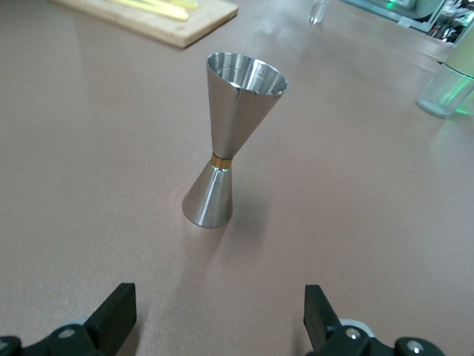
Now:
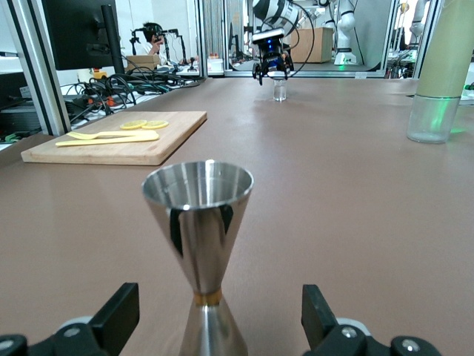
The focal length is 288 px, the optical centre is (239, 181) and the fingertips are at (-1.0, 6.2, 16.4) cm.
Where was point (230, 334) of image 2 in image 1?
[226, 195]
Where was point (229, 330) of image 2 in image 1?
[226, 192]
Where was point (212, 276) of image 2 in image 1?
[230, 147]
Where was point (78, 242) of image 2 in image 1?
[106, 95]
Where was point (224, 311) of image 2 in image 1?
[227, 177]
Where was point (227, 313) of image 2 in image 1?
[229, 179]
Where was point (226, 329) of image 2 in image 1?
[224, 190]
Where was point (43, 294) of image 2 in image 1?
[79, 126]
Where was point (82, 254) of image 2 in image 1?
[110, 106]
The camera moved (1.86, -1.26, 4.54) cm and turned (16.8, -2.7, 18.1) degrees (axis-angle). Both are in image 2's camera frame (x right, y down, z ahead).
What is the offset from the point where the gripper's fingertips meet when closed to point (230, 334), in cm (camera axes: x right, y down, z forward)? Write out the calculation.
Same point in image 1: (226, 195)
Lens distortion: small
Corrected for the turn = (226, 195) rotated by (-16.8, 2.7, -18.1) degrees = (258, 283)
Parallax in y = 283 - 334 = -51 px
Pixels from centre = 283 - 181 = 102 px
Depth = (focal length * move down - pixels from centre * move ahead) / parallax = (288 * (-1.26) - 102 * 4.54) / (-51) = (-362.88 - 463.08) / (-51) = -825.96 / (-51) = 16.2 cm
Right of the camera = (x - centre x) * depth / focal length = (230 - 239) * 16.2 / 288 = -0.5 cm
Down from the camera = (y - centre y) * depth / focal length = (334 - 181) * 16.2 / 288 = 8.6 cm
From the fingertips = (right, down, depth) - fingertips = (-0.5, 8.6, 16.2) - (-1.0, 6.2, 16.4) = (0.5, 2.4, -0.2) cm
Between the fingers? no
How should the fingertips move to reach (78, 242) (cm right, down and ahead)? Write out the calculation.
Same point in image 1: (106, 95)
Lens distortion: small
Corrected for the turn = (106, 95) rotated by (-16.8, 2.7, -18.1) degrees = (118, 222)
Parallax in x = 118 - 78 = 40 px
Pixels from centre = 118 - 239 = -121 px
Depth = (focal length * move right - pixels from centre * move ahead) / parallax = (288 * 1.86 - (-121) * 4.54) / 40 = (535.68 - (-549.34)) / 40 = 1085.02 / 40 = 27.1 cm
Right of the camera: about -15.4 cm
Down from the camera: about 5.8 cm
From the fingertips = (right, down, depth) - fingertips = (-15.4, 5.8, 27.1) - (-1.0, 6.2, 16.4) = (-14.4, -0.4, 10.7) cm
Between the fingers? no
